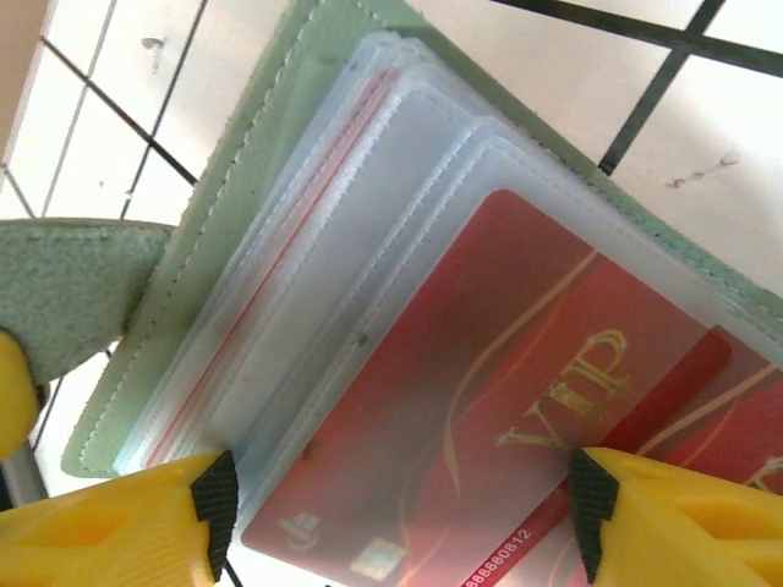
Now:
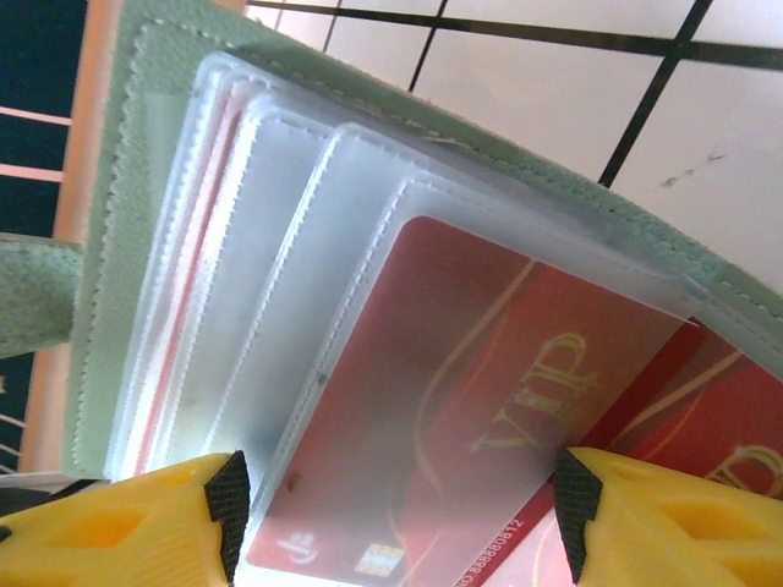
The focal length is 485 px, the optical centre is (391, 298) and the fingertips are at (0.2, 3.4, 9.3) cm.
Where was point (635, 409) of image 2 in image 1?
[665, 418]
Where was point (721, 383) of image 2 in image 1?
[753, 397]
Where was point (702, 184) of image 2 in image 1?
[713, 189]
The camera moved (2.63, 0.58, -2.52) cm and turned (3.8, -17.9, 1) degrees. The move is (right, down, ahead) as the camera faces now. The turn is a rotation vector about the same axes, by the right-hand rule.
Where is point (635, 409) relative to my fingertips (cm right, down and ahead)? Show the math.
Match in image 1: (665, 418)
Lens distortion: small
With the camera's turn undone = (665, 418) rotated by (-3.8, 17.9, -1) degrees = (932, 486)
Parallax in x = 932 - 635 = 297 px
Pixels from centre = 932 - 391 = 541 px
Depth = (focal length * move right - pixels from centre * move ahead) / parallax = (485 * 2.63 - 541 * (-2.52)) / 297 = (1275.55 - (-1363.32)) / 297 = 2638.87 / 297 = 8.9 cm
Right of the camera = (x - centre x) * depth / focal length = (635 - 391) * 8.9 / 485 = 4.5 cm
Down from the camera = (y - centre y) * depth / focal length = (409 - 298) * 8.9 / 485 = 2.0 cm
Offset = (right, down, depth) - fingertips = (4.5, 2.0, 8.9) - (0.2, 3.4, 9.3) = (4.3, -1.4, -0.4) cm
Would closing now pinch that exact spot? maybe
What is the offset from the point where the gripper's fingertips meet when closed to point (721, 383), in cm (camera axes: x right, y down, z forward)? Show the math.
Match in image 1: (753, 397)
Lens distortion: small
With the camera's turn undone = (753, 397) rotated by (-3.8, 17.9, -1) degrees = (1090, 467)
Parallax in x = 1090 - 721 = 369 px
Pixels from centre = 1090 - 391 = 699 px
Depth = (focal length * move right - pixels from centre * move ahead) / parallax = (485 * 2.63 - 699 * (-2.52)) / 369 = (1275.55 - (-1761.48)) / 369 = 3037.03 / 369 = 8.2 cm
Right of the camera = (x - centre x) * depth / focal length = (721 - 391) * 8.2 / 485 = 5.6 cm
Down from the camera = (y - centre y) * depth / focal length = (383 - 298) * 8.2 / 485 = 1.4 cm
Offset = (right, down, depth) - fingertips = (5.6, 1.4, 8.2) - (0.2, 3.4, 9.3) = (5.4, -2.0, -1.1) cm
Would closing now pinch that exact spot? no
